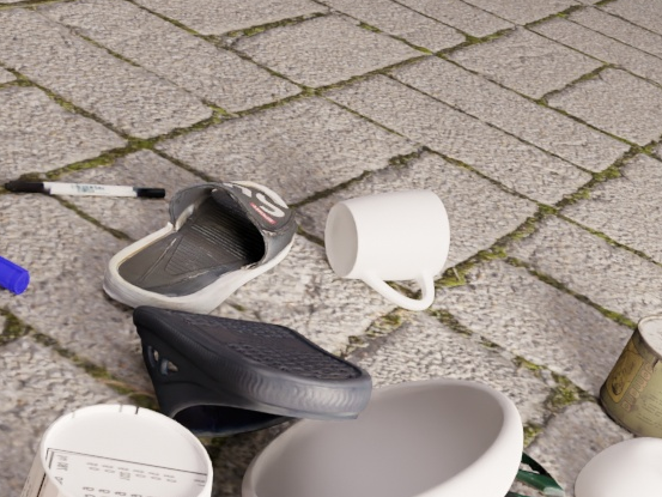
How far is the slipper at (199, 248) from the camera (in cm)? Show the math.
Edge pixels: (121, 303), (277, 193)
Real size across the view ≈ 16.5 cm
Size in pixels = √((277 - 121)² + (303 - 193)²) = 191 px
Focal length ≈ 1100 px
Distance from the camera = focal length · real size / size in pixels = 1100 · 16.5 / 191 = 95.0 cm
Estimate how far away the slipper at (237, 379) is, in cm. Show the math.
Edge pixels: (143, 361), (371, 393)
Real size across the view ≈ 15.6 cm
Size in pixels = √((371 - 143)² + (393 - 361)²) = 230 px
Distance from the camera = focal length · real size / size in pixels = 1100 · 15.6 / 230 = 74.6 cm
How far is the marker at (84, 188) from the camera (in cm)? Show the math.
Edge pixels: (4, 185), (166, 194)
Real size across the view ≈ 14.8 cm
Size in pixels = √((166 - 4)² + (194 - 185)²) = 162 px
Distance from the camera = focal length · real size / size in pixels = 1100 · 14.8 / 162 = 100.5 cm
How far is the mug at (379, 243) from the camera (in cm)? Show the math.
Edge pixels: (325, 248), (449, 248)
Real size across the view ≈ 11.2 cm
Size in pixels = 449 - 325 = 124 px
Distance from the camera = focal length · real size / size in pixels = 1100 · 11.2 / 124 = 99.4 cm
